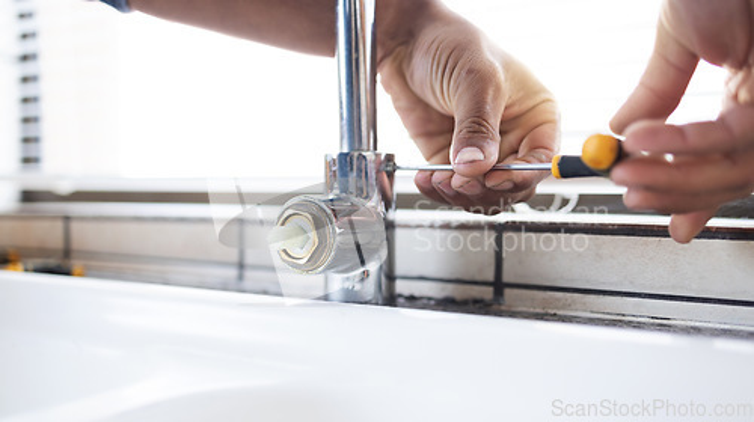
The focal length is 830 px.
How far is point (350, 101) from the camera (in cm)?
53.5
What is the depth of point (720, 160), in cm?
37.3
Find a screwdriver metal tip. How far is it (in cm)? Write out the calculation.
Position in the image: (493, 168)
Edge pixels: (395, 168), (551, 166)
Apparent size = sqrt((551 - 395)**2 + (168 - 166)**2) = 156 px
Physical size ~ 9.0 cm
Distance from the camera = focal length * physical size / apparent size = 830 * 9.0 / 156 = 47.9 cm
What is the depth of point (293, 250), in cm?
47.6
